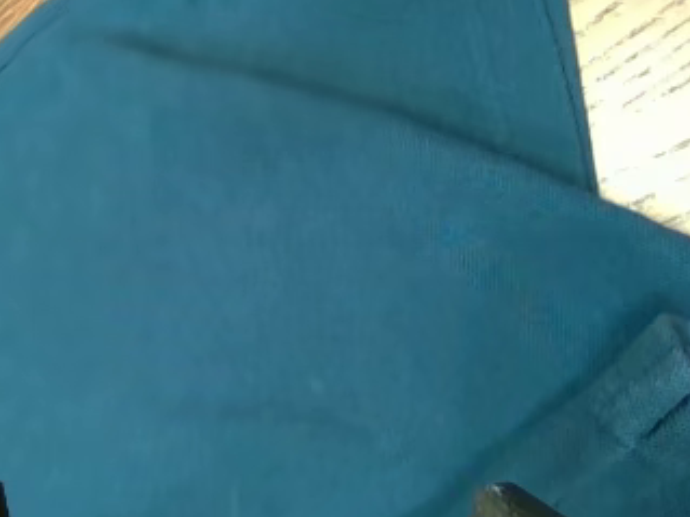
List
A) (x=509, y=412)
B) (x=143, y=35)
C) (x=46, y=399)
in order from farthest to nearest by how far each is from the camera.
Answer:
(x=46, y=399) → (x=143, y=35) → (x=509, y=412)

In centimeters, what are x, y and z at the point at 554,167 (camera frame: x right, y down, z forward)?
(5.9, -2.6, 21.1)

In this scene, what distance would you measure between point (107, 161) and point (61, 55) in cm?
5.5

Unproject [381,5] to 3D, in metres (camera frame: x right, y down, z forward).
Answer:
(0.011, -0.083, 0.234)

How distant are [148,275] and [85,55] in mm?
101

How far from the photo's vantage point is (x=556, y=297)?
20.9 centimetres

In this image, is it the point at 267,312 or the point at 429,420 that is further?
the point at 267,312

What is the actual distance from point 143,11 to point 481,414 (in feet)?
0.650

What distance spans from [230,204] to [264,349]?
0.055 meters

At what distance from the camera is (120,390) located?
283 millimetres

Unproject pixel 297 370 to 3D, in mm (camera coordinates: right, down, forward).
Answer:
(-17, 39, 246)

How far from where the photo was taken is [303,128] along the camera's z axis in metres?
0.246

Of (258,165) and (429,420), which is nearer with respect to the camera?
(429,420)

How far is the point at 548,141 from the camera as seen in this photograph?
212 millimetres

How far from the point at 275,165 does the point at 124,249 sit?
3.12 inches

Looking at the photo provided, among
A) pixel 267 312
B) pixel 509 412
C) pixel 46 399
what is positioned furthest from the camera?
pixel 46 399

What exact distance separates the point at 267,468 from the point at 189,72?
0.497 feet

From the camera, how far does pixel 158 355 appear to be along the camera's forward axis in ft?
0.898

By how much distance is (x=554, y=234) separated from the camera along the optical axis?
0.207 meters

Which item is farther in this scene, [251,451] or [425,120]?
[251,451]

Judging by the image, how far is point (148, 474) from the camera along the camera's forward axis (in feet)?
0.906

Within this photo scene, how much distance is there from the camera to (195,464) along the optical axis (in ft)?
0.872

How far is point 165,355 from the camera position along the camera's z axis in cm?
27.3
